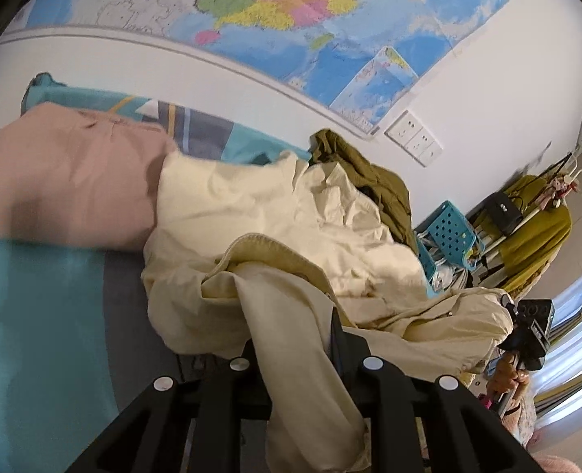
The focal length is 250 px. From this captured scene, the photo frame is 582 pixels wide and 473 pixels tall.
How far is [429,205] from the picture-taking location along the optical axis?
0.968 meters

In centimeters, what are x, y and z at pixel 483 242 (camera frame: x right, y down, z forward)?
(106.7, 1.4, 109.4)

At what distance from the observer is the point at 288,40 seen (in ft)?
1.109

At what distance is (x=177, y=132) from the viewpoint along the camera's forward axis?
15.65 inches

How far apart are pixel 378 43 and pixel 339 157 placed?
282mm

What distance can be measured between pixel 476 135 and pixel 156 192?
3.073ft

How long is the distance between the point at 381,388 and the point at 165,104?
0.479 m

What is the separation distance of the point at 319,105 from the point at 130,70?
377 millimetres

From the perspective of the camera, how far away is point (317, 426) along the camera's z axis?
0.200 feet

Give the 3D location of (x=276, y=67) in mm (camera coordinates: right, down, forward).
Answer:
(-29, -308, 379)

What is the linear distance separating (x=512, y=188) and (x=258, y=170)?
1429mm

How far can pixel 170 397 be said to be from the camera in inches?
2.35

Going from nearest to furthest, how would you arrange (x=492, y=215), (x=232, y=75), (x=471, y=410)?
(x=471, y=410) → (x=232, y=75) → (x=492, y=215)

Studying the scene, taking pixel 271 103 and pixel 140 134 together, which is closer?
pixel 140 134

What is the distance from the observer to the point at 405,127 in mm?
572

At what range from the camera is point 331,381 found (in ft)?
0.235

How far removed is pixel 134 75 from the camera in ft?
0.963

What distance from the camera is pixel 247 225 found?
0.866 ft

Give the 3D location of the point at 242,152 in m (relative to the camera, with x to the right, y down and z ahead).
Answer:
(-0.100, -0.173, 0.486)

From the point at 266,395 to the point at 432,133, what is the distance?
0.772 meters

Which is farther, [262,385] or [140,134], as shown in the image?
[140,134]

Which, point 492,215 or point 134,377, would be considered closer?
point 134,377

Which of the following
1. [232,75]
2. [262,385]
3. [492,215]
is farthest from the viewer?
[492,215]
